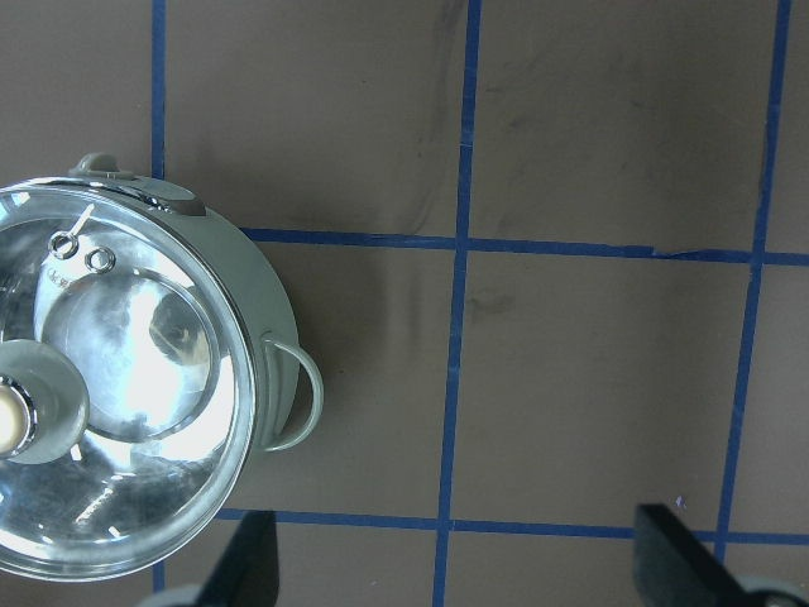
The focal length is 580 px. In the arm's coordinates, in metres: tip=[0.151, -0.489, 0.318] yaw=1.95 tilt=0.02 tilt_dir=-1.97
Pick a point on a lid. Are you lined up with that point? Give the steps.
Lid: pixel (103, 285)
Spot straight below the gripper: (430, 345)
Error right in the picture ≈ -0.231 m
Error up in the picture ≈ 0.057 m
Picture right, in the arm's axes = (cos(yaw), sin(yaw)) = (cos(1.95), sin(1.95)) = (-0.370, 0.929)
Picture up, in the arm's axes = (-sin(yaw), cos(yaw)) = (-0.929, -0.370)
Move = error right × picture right + error up × picture up = -0.231 × (-0.370, 0.929) + 0.057 × (-0.929, -0.370) = (0.033, -0.236) m
New position = tip + move = (0.151, -0.489) + (0.033, -0.236) = (0.184, -0.725) m
Distance to move = √(0.033² + (-0.236)²) = 0.238 m
Lined up (within 0.02 m)? 0.238 ≥ 0.02, so no
